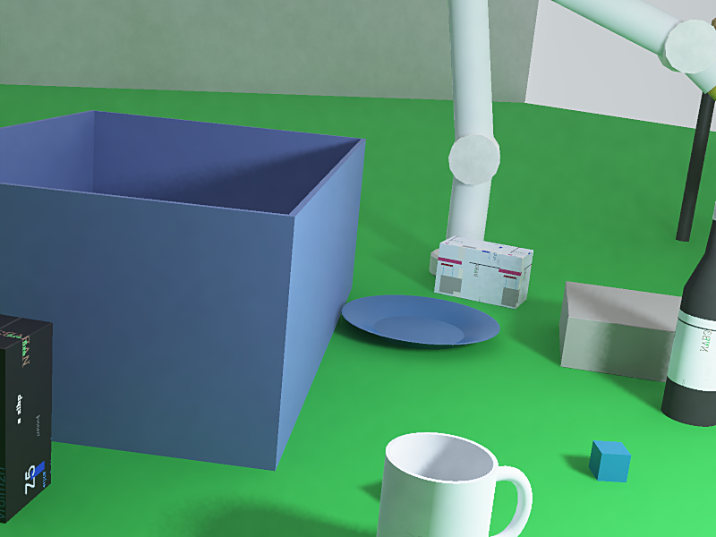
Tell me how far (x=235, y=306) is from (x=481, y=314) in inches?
21.31

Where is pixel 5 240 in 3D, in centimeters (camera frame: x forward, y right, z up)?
(75.7, -28.9, 2.3)

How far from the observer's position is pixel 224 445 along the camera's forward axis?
781 millimetres

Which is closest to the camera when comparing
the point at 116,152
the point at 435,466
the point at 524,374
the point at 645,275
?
the point at 435,466

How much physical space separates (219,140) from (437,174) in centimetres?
134.1

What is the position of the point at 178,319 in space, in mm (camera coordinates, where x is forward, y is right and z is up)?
(758, -147, -41)

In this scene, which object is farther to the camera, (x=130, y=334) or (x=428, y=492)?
(x=130, y=334)

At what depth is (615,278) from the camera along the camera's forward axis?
61.92 inches

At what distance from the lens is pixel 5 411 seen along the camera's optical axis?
2.111 ft

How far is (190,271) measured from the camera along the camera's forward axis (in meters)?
0.747

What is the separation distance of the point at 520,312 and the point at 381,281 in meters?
0.222

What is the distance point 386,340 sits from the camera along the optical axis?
113.8 cm

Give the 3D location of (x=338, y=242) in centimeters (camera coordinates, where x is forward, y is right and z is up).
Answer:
(109.3, -2.3, 3.1)

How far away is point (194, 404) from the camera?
0.775 meters

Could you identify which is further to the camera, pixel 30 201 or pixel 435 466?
pixel 30 201

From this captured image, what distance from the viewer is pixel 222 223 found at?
0.735m

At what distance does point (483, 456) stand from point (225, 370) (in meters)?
0.237

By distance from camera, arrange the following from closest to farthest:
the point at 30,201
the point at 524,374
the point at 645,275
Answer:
the point at 30,201
the point at 524,374
the point at 645,275

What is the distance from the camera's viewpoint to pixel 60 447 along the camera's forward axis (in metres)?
0.788

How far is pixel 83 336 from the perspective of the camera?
770 mm

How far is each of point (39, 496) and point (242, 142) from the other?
28.06 inches

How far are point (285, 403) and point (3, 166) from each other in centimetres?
50.4

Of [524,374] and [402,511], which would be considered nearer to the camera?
[402,511]
